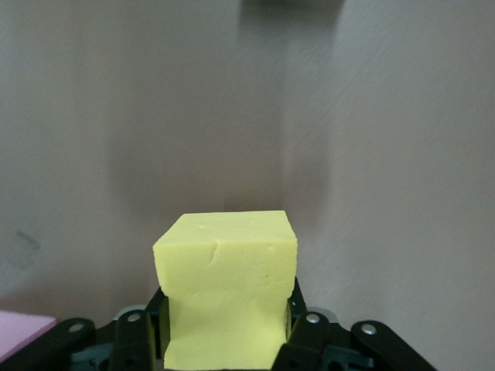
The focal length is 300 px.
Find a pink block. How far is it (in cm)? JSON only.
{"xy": [19, 328], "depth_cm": 20.3}
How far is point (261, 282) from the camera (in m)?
0.127
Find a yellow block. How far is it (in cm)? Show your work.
Location: (226, 264)
Edge pixels: (163, 291), (292, 289)
Apparent size = sqrt((292 - 163)^2 + (291 - 289)^2) = 129 px
Physical size: about 5.8 cm
Depth = focal length * physical size / apparent size = 300 * 5.8 / 129 = 13.5 cm
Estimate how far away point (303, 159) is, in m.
0.194
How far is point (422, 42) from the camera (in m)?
0.182
